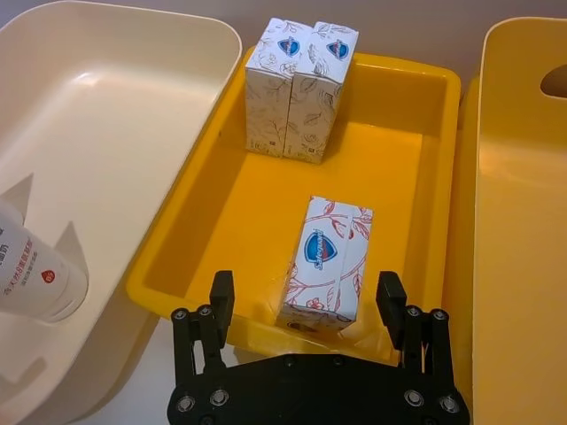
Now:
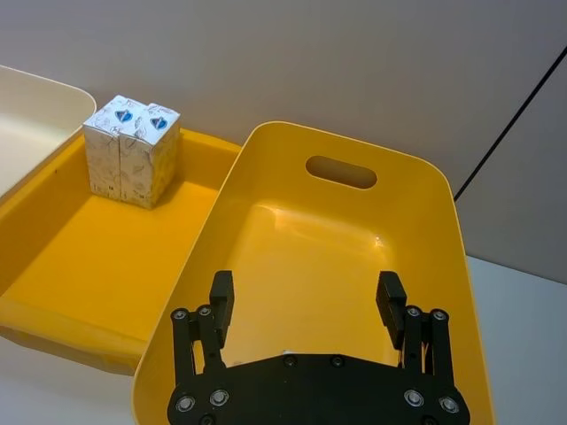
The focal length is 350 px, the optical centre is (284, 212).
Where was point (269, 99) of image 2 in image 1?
out of view
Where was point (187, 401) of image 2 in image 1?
on the gripper
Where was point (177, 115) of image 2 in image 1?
[356, 34]
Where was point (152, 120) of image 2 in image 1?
[330, 47]
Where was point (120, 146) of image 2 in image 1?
[293, 90]
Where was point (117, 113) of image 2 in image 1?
[281, 44]
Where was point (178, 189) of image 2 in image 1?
[344, 133]
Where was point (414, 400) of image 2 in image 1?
on the gripper
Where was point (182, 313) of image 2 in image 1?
on the gripper
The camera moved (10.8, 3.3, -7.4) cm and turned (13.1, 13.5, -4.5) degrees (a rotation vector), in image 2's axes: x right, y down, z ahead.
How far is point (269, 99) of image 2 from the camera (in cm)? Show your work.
Same point in image 1: out of view, so can't triangulate
Estimated depth ≈ 35.9 cm
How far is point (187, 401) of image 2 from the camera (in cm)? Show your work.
Same point in image 1: it moves with the camera, so can't triangulate
Estimated depth ≈ 10.8 cm
